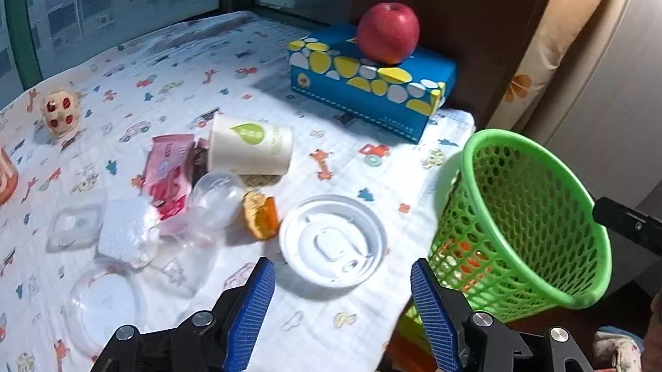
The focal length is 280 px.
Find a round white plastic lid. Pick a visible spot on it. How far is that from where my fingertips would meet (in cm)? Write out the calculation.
Where the fingertips would meet: at (342, 265), depth ~ 13.1 cm
Round white plastic lid: at (332, 238), depth ~ 26.2 cm
Ahead = object depth - fingertip depth = 26.2 - 13.1 = 13.1 cm
Right of the fingertips ~ -1.0 cm
Down from the fingertips ~ 0.8 cm
Total distance = sqrt(ahead**2 + right**2 + down**2) = sqrt(13.1**2 + (-1.0)**2 + 0.8**2) = 13.2 cm
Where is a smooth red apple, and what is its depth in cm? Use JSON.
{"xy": [387, 32], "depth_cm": 29.9}
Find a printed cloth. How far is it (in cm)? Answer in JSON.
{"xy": [322, 343], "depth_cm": 20.0}
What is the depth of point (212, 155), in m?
0.246
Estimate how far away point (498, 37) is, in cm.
34.0
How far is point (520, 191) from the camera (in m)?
0.411
